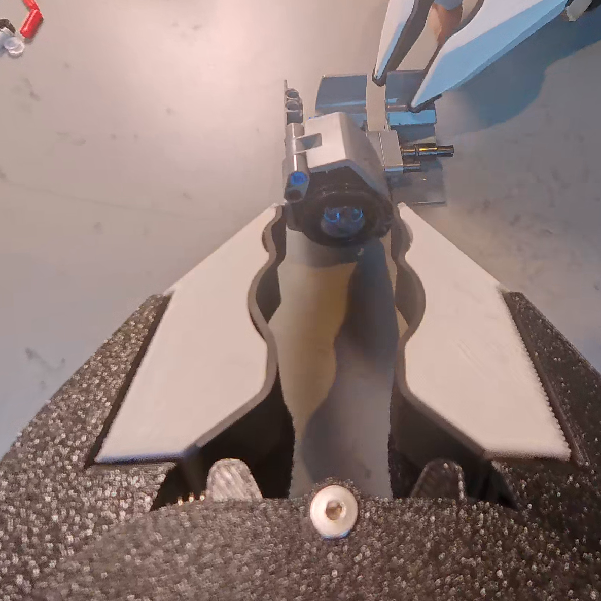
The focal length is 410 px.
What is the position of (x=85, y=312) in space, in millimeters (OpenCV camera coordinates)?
(-81, 2, 171)

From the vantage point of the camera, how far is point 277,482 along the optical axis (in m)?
0.15

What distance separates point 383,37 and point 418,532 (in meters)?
0.17

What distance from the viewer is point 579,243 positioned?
161 millimetres

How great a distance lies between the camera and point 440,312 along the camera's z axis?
8.8cm

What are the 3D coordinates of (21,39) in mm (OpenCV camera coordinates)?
(-138, -133, 208)

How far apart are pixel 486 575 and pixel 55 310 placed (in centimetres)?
17.1

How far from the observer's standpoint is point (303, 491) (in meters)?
0.15

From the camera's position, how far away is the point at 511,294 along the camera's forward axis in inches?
3.55

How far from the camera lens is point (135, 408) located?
0.247ft

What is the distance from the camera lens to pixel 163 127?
0.19 meters

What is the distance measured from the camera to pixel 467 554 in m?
0.05

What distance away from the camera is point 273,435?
0.08 meters

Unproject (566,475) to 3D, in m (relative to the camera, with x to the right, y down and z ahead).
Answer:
(0.040, 0.025, 0.059)
